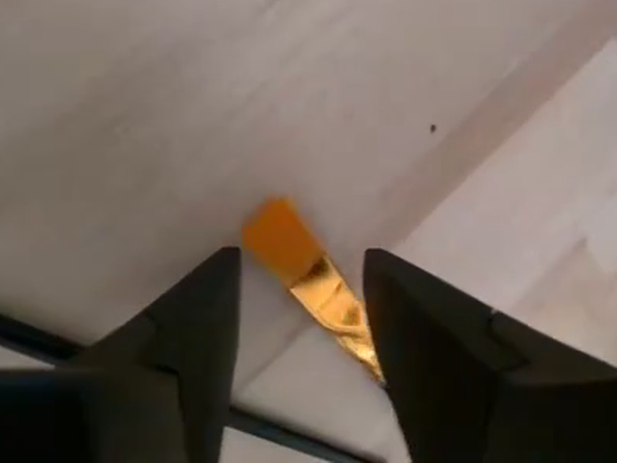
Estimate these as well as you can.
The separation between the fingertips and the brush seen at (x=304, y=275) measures 5 mm.
